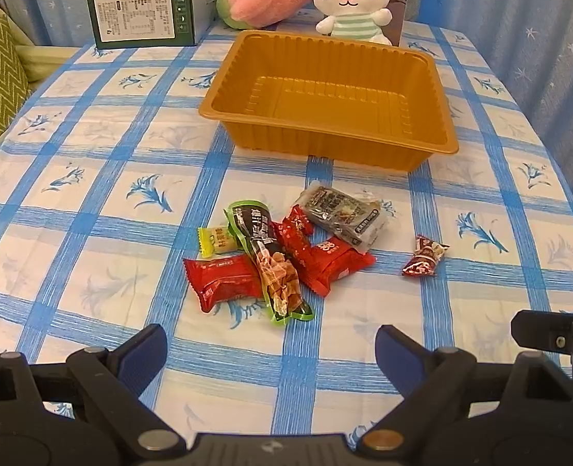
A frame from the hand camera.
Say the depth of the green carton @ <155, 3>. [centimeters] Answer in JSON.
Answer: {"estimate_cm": 54.3}
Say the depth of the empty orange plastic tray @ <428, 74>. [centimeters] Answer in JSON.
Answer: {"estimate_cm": 45.1}
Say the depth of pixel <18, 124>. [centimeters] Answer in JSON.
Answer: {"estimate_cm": 46.6}
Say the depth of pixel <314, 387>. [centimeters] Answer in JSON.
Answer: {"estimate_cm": 27.8}
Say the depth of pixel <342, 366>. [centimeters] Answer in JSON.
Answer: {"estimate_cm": 29.0}
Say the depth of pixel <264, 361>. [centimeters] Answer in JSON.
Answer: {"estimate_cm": 29.1}
